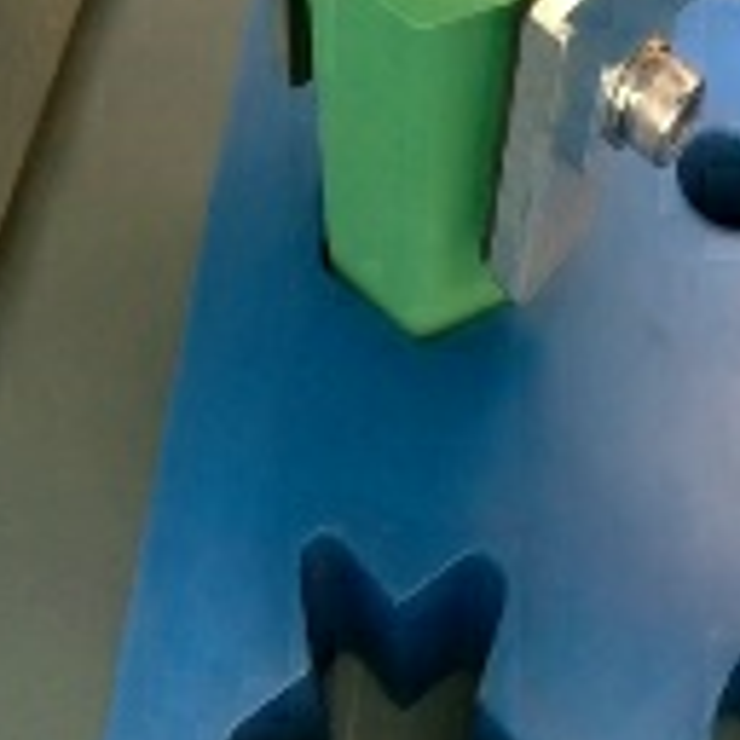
Query: I want to know how far the point at (517, 263) is from the camera. Report lengths in mm. Roughly is fine. Digits only.
Result: 137
Query: Which has the larger distance to the camera, the point at (401, 309) or the green hexagon peg? Answer "unknown" if you can't see it.
Result: point at (401, 309)
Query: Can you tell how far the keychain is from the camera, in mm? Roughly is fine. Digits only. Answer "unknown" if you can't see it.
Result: unknown
